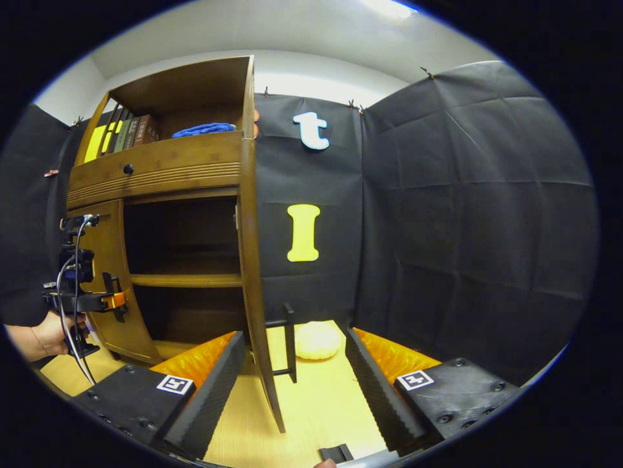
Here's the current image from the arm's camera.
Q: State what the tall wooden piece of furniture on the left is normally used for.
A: storing things
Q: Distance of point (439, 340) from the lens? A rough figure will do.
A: 699 millimetres
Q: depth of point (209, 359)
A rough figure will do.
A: 90 millimetres
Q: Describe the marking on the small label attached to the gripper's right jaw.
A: black and white square pattern
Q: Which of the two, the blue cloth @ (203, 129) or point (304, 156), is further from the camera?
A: Point (304, 156)
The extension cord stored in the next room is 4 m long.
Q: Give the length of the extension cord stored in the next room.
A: 4 m
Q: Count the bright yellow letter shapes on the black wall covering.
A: one
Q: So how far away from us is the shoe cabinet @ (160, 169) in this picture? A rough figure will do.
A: 356 millimetres
